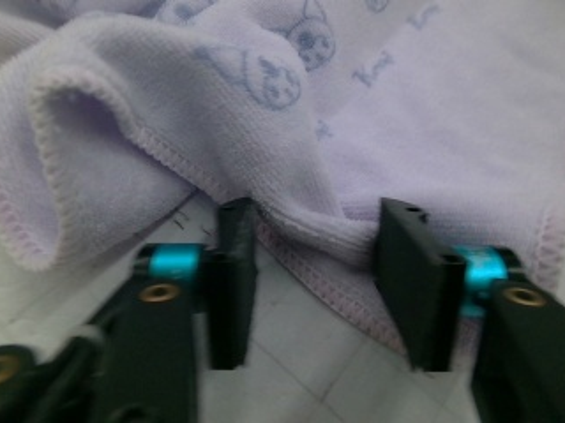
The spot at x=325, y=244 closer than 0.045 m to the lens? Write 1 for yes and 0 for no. 0
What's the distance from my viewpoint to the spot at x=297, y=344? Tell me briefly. It's roughly 0.101 m from the lens.
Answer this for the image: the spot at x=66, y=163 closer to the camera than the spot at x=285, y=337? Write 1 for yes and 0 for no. 1
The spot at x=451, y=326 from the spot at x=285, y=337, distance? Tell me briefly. I get 0.045 m.
